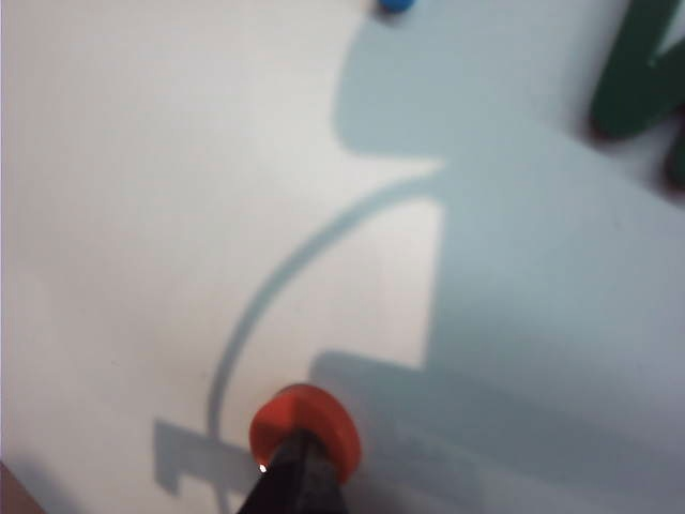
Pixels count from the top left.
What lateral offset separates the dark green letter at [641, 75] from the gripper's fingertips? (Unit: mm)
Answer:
Right 47 mm.
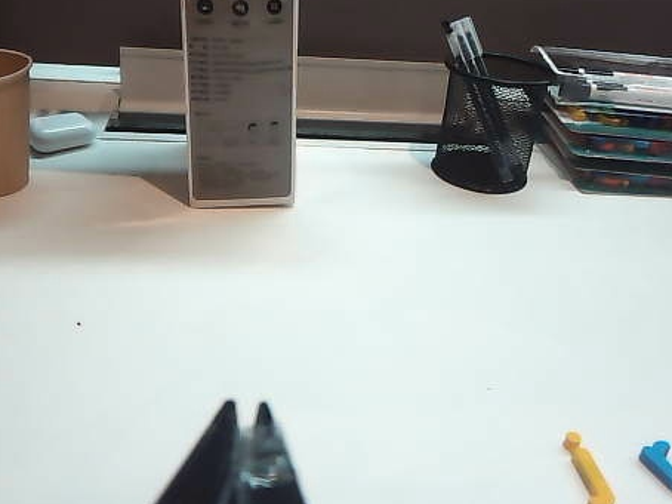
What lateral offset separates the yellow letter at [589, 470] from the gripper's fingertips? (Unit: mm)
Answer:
Right 134 mm.
